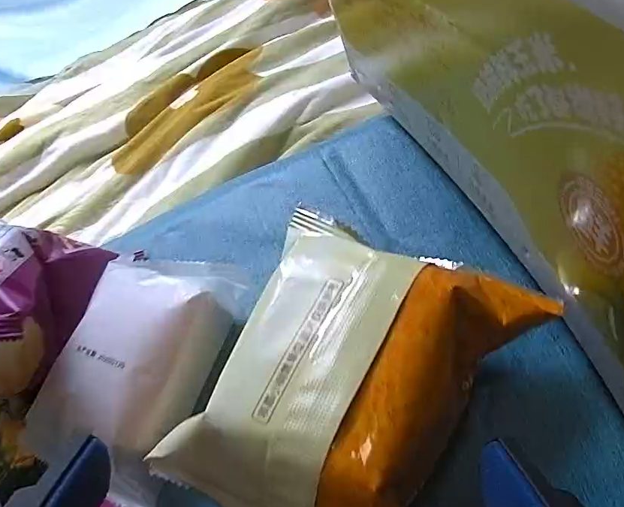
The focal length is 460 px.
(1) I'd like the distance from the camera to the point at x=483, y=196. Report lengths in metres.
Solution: 0.165 metres
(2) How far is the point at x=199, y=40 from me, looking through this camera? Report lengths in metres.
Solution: 0.757 metres
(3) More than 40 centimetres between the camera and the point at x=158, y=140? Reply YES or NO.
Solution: YES
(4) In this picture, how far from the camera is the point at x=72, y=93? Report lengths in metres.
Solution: 0.814 metres
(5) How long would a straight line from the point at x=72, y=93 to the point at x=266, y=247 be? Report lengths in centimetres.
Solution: 83.7 centimetres
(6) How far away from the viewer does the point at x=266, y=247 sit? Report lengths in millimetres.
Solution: 204 millimetres
